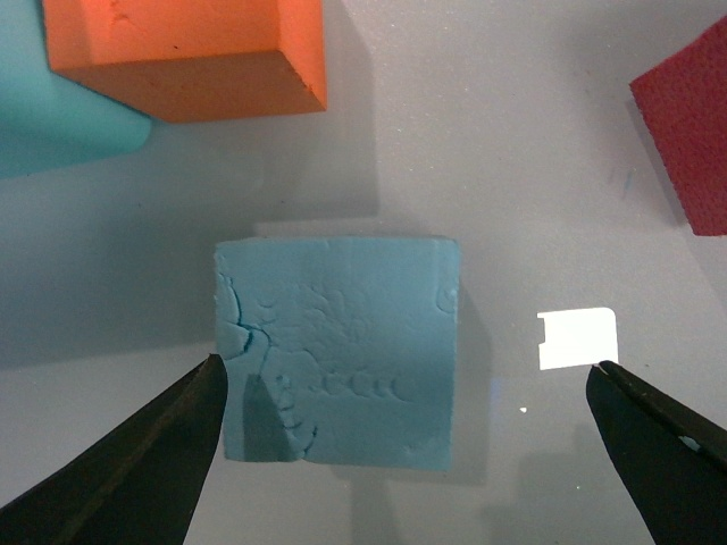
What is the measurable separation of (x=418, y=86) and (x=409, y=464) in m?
0.13

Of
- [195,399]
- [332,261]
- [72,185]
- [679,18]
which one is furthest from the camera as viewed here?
[72,185]

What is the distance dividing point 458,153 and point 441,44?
0.132ft

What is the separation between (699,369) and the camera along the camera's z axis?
16.3cm

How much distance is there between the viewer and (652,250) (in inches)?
6.39

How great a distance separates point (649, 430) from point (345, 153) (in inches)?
5.10

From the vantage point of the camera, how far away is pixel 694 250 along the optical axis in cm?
16.1

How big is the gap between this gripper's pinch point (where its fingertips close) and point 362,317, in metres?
0.02

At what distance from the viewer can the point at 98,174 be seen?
181 mm

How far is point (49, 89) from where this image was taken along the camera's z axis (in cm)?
11.7

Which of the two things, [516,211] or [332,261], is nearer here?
[332,261]

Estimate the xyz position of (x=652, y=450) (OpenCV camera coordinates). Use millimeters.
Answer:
(53, 31, 81)

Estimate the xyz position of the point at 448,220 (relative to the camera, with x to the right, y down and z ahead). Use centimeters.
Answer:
(3.2, -2.2, 16.8)

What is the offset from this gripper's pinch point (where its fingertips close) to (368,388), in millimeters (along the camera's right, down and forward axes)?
(-7, 6, 13)

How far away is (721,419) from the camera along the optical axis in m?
0.16

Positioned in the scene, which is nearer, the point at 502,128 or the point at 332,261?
the point at 332,261

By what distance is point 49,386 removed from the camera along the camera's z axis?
19.0 centimetres

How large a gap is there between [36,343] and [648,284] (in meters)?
0.24

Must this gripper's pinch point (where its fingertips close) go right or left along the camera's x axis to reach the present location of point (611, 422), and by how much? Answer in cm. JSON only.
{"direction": "right", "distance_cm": 4.2}

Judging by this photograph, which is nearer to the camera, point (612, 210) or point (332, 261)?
point (332, 261)

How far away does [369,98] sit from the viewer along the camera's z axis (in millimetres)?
168

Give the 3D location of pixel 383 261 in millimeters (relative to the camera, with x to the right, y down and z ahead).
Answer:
(5, -4, 116)

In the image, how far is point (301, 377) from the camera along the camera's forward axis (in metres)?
0.12

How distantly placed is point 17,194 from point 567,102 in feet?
0.72

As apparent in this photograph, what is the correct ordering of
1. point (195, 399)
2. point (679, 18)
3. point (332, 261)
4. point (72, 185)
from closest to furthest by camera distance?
point (195, 399) → point (332, 261) → point (679, 18) → point (72, 185)

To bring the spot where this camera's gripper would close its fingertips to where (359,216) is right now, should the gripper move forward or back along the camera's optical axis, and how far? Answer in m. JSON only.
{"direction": "forward", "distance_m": 0.069}
